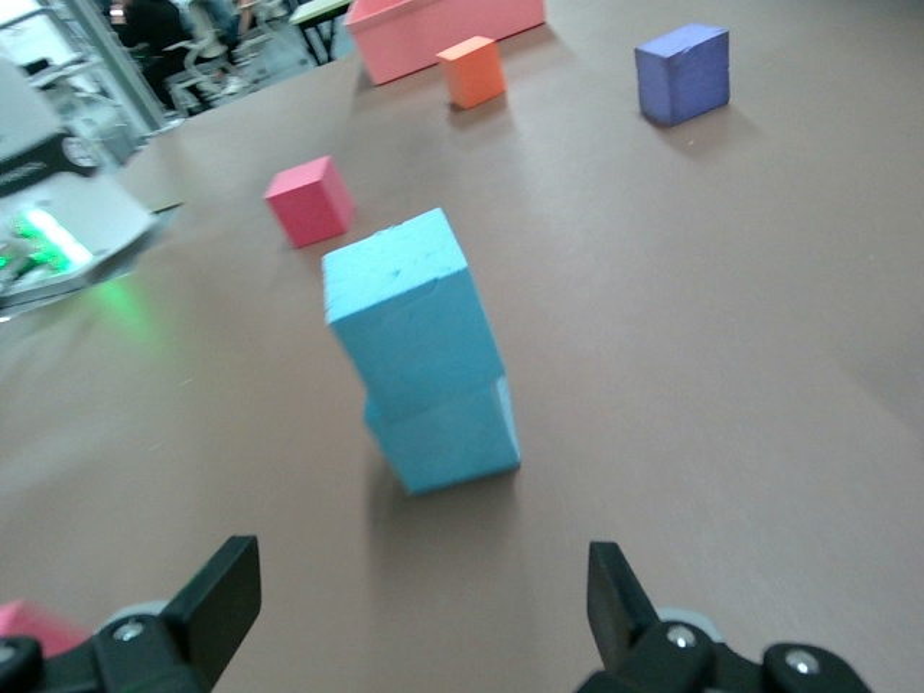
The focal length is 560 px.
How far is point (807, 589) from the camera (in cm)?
20.7
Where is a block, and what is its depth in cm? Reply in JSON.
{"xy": [682, 65], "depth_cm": 46.8}
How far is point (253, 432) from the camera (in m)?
0.38
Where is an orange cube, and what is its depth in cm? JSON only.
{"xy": [472, 71], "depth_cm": 68.4}
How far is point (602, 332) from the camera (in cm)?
34.1
